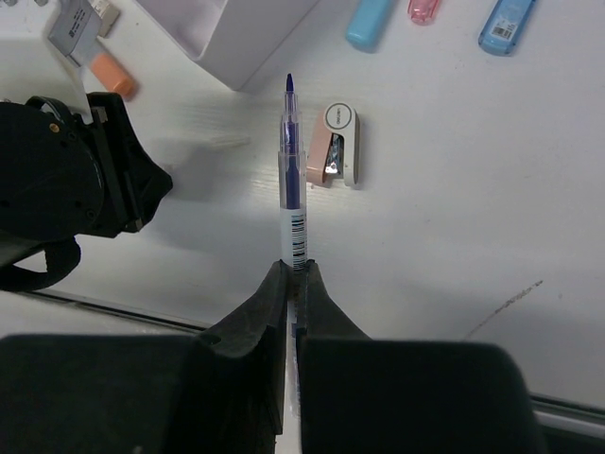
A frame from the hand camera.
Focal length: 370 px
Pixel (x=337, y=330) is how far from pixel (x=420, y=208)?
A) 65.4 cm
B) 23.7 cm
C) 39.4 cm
B) 23.7 cm
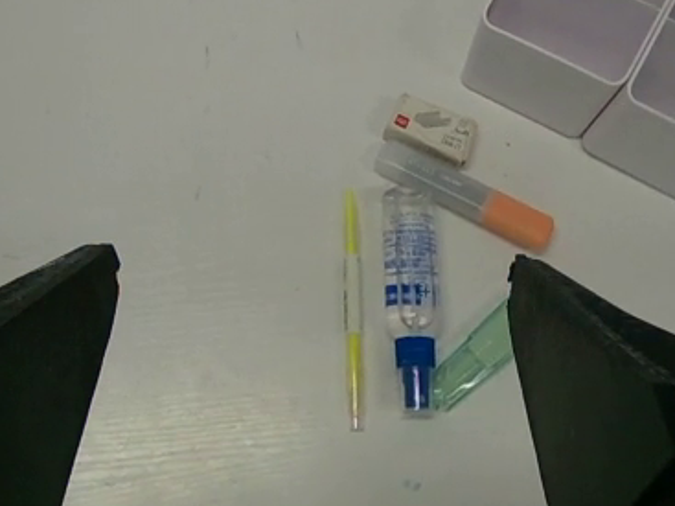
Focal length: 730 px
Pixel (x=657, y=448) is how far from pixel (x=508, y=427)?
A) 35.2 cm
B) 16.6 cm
A) 35.2 cm
